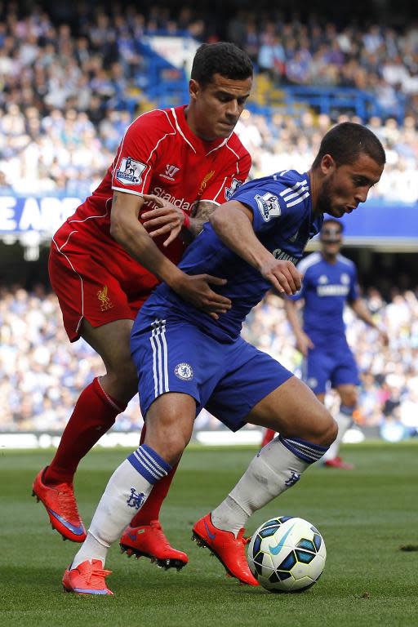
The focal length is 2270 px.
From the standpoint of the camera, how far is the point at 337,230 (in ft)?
84.5

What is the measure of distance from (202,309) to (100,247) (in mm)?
1748

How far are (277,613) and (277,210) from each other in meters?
1.88

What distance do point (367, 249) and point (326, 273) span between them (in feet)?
82.9

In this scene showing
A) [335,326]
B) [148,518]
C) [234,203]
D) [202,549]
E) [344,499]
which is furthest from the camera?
[335,326]

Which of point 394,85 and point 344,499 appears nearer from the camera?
point 344,499

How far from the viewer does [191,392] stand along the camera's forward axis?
966 centimetres

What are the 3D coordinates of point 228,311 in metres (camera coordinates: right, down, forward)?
(0.09, -0.01, 10.31)

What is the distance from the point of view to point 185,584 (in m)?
10.4

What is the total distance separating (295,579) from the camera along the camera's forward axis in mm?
9820

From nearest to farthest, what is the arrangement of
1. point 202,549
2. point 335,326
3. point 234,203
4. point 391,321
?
point 234,203 → point 202,549 → point 335,326 → point 391,321

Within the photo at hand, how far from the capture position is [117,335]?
37.1 ft

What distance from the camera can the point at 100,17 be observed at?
165 feet

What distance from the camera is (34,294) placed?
145 feet

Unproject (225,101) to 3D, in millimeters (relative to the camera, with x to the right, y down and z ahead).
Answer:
(78, -994, 10648)

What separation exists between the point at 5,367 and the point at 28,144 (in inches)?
164

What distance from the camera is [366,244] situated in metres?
45.3

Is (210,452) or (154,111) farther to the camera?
(210,452)

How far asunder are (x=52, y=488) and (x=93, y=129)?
32.1m

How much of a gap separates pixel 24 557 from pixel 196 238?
2627mm

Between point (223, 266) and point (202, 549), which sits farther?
point (202, 549)

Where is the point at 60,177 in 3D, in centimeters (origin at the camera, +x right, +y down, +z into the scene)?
(-271, -247, 4131)

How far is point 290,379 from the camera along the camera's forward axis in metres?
10.5
